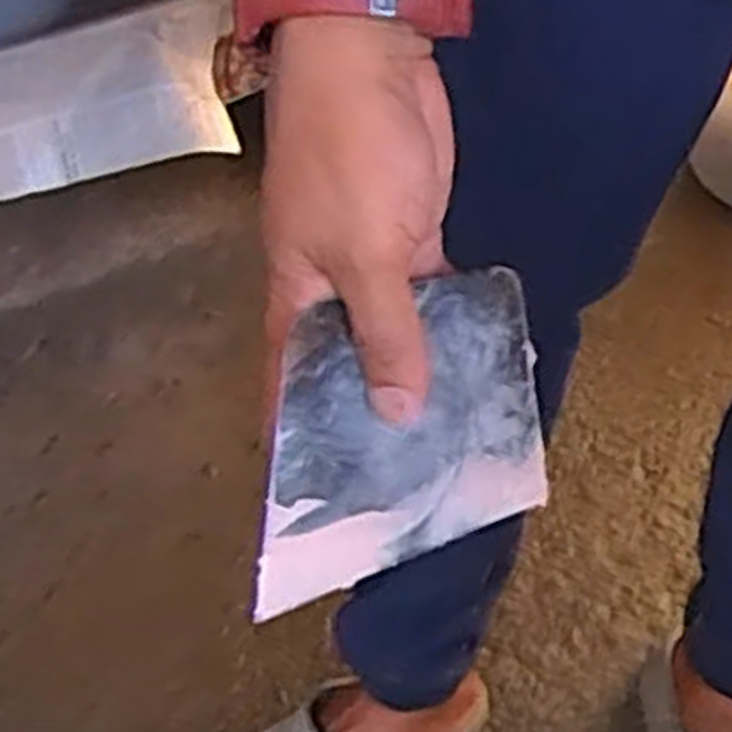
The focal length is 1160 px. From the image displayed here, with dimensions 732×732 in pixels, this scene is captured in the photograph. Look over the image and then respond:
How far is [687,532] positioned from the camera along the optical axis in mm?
1107

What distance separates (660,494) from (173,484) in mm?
473

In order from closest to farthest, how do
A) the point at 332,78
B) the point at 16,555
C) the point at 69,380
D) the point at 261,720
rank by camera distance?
1. the point at 332,78
2. the point at 261,720
3. the point at 16,555
4. the point at 69,380

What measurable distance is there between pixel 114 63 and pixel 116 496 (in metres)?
0.401

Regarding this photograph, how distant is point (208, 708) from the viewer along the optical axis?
3.145 ft

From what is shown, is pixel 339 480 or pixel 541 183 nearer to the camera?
pixel 339 480

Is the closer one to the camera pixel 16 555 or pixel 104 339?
pixel 16 555

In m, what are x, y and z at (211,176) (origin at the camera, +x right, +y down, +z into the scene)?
(-0.193, -0.238, 1.448)

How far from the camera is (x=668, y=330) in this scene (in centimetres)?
129.2

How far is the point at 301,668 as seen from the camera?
0.979 m

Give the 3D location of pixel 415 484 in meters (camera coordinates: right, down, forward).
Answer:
(0.018, 0.042, 0.422)

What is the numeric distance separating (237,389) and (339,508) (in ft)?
2.723

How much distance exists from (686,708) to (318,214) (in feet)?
2.259

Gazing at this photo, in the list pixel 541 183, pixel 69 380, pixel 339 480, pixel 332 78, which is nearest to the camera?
pixel 332 78

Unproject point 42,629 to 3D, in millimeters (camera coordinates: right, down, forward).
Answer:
(-272, 220, 1012)

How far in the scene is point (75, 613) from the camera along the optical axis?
1026mm

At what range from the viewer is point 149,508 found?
1113 millimetres

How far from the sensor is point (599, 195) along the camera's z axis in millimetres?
589

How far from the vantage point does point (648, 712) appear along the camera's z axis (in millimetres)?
967

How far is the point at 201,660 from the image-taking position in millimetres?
990

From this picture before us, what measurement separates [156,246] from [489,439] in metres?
0.979

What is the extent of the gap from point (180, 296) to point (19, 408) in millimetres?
241

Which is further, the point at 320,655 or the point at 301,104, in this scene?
the point at 320,655
